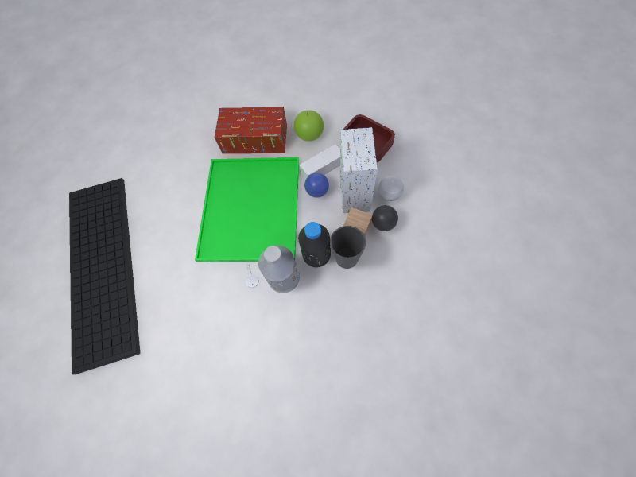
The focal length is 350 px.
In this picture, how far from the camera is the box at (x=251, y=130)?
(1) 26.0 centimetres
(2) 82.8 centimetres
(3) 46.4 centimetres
(2) 82.8 centimetres
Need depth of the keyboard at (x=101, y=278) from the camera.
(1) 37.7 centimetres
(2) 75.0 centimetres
(2) 75.0 centimetres
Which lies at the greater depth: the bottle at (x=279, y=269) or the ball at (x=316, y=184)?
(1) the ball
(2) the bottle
(1) the ball
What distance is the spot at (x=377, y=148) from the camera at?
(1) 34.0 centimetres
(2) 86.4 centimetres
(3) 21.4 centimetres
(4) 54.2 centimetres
(2) 86.4 centimetres
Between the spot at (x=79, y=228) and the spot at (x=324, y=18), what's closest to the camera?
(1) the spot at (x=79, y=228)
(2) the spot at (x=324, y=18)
(1) the spot at (x=79, y=228)
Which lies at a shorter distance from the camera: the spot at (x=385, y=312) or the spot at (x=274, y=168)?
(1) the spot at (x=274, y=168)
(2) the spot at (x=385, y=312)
(2) the spot at (x=385, y=312)
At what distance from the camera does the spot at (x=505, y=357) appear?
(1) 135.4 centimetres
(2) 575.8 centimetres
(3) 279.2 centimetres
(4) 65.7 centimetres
(4) 65.7 centimetres
